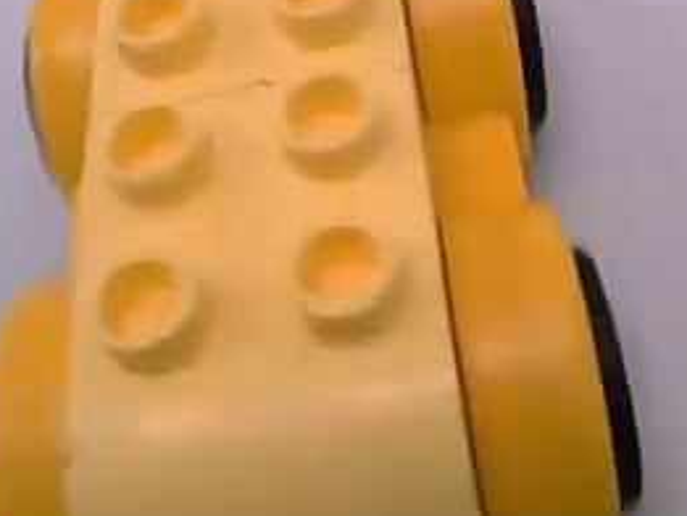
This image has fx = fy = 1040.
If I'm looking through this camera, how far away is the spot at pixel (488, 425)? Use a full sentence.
Relative to the camera, the spot at pixel (488, 425) sits at a depth of 0.084 m.
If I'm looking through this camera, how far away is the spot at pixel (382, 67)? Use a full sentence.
Relative to the camera, the spot at pixel (382, 67) sits at a depth of 0.095 m.
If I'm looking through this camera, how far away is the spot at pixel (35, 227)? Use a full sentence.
Relative to the camera, the spot at pixel (35, 227) sits at a depth of 0.145 m.
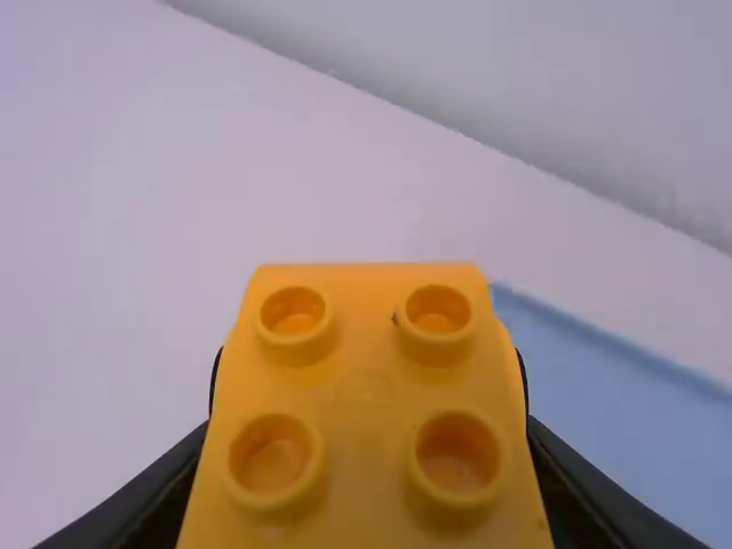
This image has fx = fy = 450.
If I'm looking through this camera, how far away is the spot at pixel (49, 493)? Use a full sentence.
Relative to the camera, the spot at pixel (49, 493) sits at a depth of 0.152 m.
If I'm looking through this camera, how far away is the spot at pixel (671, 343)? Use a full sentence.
Relative to the camera, the spot at pixel (671, 343) sits at a depth of 0.277 m.
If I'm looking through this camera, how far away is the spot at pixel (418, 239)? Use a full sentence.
Relative to the camera, the spot at pixel (418, 239) sits at a depth of 0.268 m.
